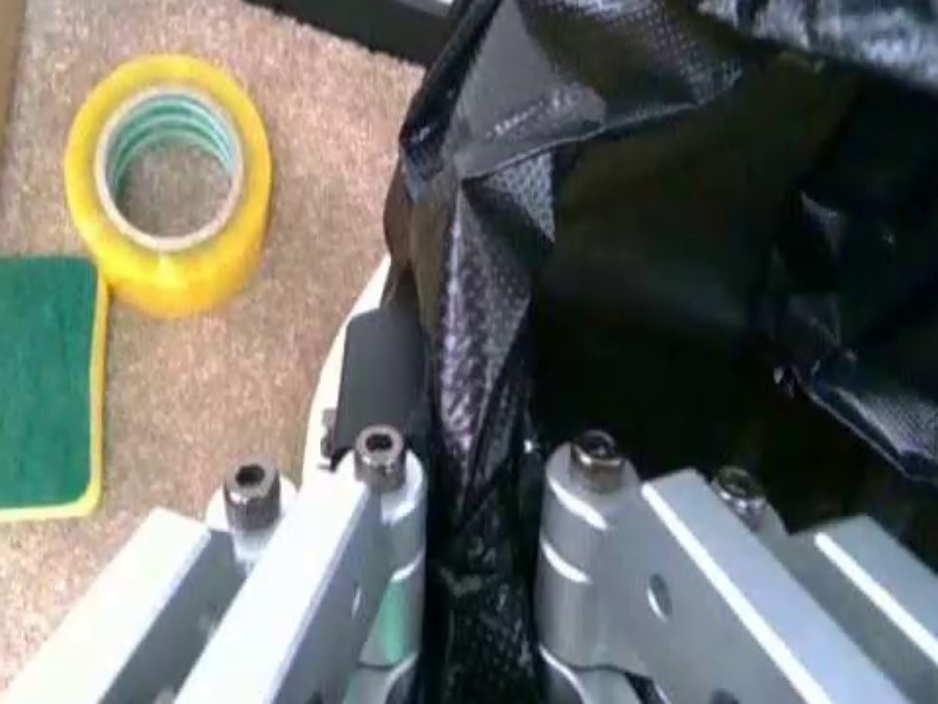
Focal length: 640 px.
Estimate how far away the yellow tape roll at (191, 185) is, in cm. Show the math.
Physical size ≈ 12.1 cm
Edges: (65, 185), (270, 185)
Apparent size = 270 - 65 = 205 px
Depth = focal length * physical size / apparent size = 640 * 12.1 / 205 = 37.8 cm
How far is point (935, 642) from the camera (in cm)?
6.3
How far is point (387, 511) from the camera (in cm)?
8.5
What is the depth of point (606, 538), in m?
0.083
